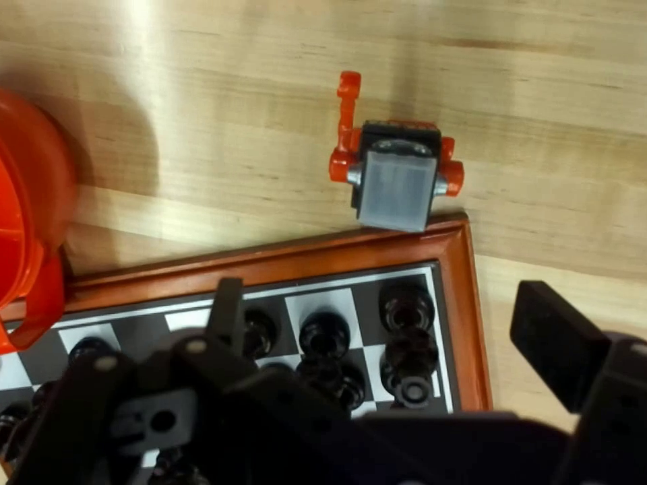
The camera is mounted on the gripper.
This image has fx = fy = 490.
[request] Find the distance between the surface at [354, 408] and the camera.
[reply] Approximately 30.1 centimetres.
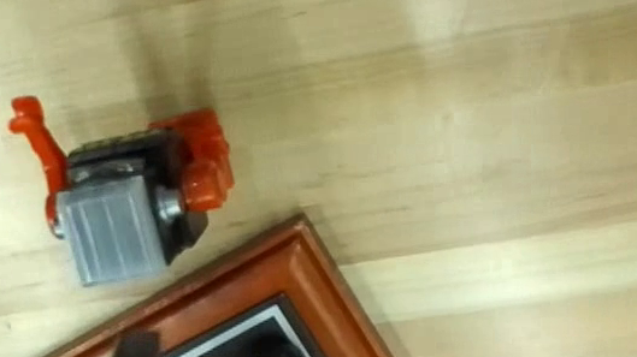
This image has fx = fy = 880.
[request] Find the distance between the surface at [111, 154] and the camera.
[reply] Approximately 26.6 centimetres.
